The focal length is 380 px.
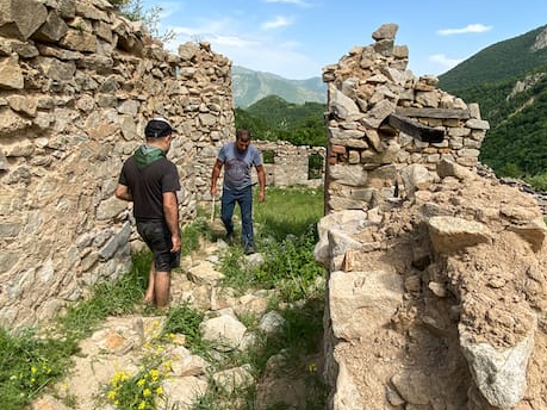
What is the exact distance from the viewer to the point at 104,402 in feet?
9.28

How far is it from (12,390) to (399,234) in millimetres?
2784

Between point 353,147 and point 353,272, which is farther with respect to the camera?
point 353,147

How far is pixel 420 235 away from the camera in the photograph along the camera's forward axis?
2208 millimetres

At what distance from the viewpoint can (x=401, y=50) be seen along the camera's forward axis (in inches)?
218

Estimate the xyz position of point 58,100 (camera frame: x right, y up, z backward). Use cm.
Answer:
(-196, 96, -368)

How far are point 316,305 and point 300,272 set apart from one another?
2.47 ft

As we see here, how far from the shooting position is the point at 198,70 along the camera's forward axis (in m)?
7.79

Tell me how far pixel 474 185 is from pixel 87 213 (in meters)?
3.68

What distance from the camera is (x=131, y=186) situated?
12.7ft

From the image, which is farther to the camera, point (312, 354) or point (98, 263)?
point (98, 263)

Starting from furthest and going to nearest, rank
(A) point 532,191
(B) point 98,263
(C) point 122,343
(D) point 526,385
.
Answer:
1. (A) point 532,191
2. (B) point 98,263
3. (C) point 122,343
4. (D) point 526,385

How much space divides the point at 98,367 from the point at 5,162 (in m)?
1.79

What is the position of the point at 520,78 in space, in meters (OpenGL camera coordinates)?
(25.83, 13.21, -37.16)

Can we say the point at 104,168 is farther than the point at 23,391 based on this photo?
Yes

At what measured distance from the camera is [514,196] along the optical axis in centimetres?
219

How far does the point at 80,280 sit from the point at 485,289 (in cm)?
379

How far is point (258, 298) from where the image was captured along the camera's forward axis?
13.9 ft

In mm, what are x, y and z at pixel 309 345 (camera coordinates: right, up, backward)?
(330, -1224, -3257)

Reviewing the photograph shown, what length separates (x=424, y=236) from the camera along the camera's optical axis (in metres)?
2.16

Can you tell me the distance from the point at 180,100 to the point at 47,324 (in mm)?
4778

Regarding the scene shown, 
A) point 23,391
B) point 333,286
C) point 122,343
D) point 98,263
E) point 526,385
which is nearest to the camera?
point 526,385

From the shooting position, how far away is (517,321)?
1.37 meters
